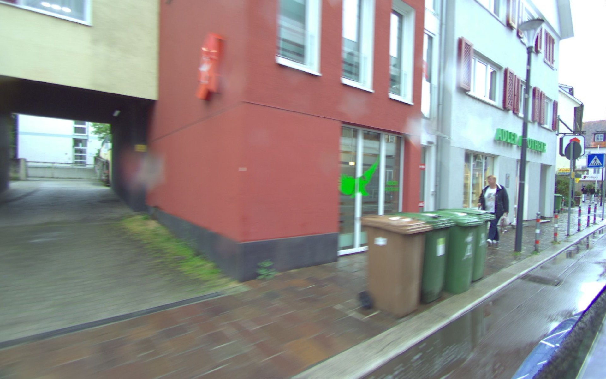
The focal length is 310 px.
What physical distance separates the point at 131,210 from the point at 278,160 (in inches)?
299

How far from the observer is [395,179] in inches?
285

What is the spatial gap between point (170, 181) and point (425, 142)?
6.56 metres

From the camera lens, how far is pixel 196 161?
20.1 feet

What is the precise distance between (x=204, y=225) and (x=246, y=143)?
6.62 feet

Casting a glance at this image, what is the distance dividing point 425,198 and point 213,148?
5.70 m

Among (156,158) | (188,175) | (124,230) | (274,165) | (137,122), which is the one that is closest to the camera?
(274,165)

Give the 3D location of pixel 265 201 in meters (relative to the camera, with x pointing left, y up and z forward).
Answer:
(0.50, -0.22, 4.70)

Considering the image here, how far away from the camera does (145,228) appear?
310 inches

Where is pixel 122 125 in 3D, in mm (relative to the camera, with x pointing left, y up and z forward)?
(7122, 2326, 12634)

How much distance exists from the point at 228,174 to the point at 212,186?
709 mm

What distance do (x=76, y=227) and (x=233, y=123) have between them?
5680 mm

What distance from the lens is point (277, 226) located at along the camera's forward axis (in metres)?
4.85

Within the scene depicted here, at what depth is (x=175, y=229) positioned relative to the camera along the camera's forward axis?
7296mm

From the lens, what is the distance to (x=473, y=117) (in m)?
8.83

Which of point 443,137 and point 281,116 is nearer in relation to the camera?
point 281,116

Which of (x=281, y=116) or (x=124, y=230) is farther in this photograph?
(x=124, y=230)

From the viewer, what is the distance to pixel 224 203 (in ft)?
16.4

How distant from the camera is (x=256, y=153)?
460 cm

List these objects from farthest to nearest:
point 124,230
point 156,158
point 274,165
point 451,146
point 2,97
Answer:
point 2,97, point 156,158, point 451,146, point 124,230, point 274,165

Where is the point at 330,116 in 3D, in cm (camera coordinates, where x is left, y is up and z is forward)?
(-54, 116, 545)

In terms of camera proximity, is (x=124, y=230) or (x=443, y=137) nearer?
(x=124, y=230)

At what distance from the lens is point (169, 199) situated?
25.7 feet
